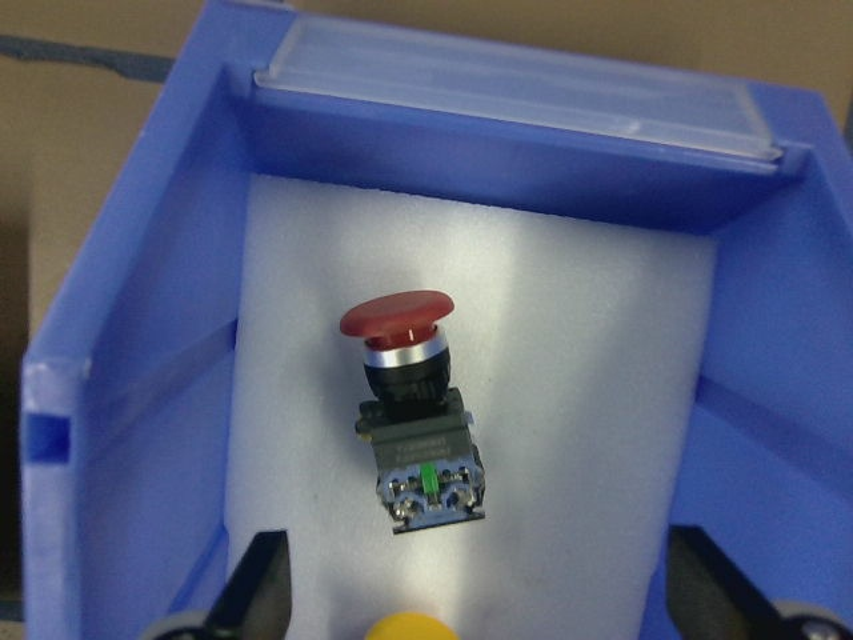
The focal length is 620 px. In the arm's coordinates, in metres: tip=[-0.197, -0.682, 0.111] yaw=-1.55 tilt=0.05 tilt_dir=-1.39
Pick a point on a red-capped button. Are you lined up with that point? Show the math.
Red-capped button: pixel (395, 320)
Spot straight below the gripper: (458, 480)
Offset right in the image ≈ -0.020 m
Offset up in the image ≈ 0.054 m
Image right, in the arm's axes = (cos(yaw), sin(yaw)) = (cos(-1.55), sin(-1.55)) = (0.021, -1.000)
Image up, in the arm's axes = (-sin(yaw), cos(yaw)) = (1.000, 0.021)
Move = offset right * image right + offset up * image up = -0.020 * (0.021, -1.000) + 0.054 * (1.000, 0.021) = (0.054, 0.021) m
Target = tip + move = (-0.197, -0.682) + (0.054, 0.021) = (-0.143, -0.661) m
Length of the move = sqrt(0.054^2 + 0.021^2) = 0.058 m
Lined up (within 0.02 m)? 0.058 >= 0.02, so no
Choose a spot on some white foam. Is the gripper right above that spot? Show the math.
White foam: pixel (576, 326)
Spot straight below the gripper: (458, 480)
Offset right in the image ≈ 0.048 m
Offset up in the image ≈ 0.047 m
Image right, in the arm's axes = (cos(yaw), sin(yaw)) = (cos(-1.55), sin(-1.55)) = (0.021, -1.000)
Image up, in the arm's axes = (-sin(yaw), cos(yaw)) = (1.000, 0.021)
Move = offset right * image right + offset up * image up = 0.048 * (0.021, -1.000) + 0.047 * (1.000, 0.021) = (0.048, -0.047) m
Target = tip + move = (-0.197, -0.682) + (0.048, -0.047) = (-0.149, -0.729) m
Length of the move = sqrt(0.048^2 + (-0.047)^2) = 0.067 m
Lined up (within 0.02 m)? 0.067 >= 0.02, so no
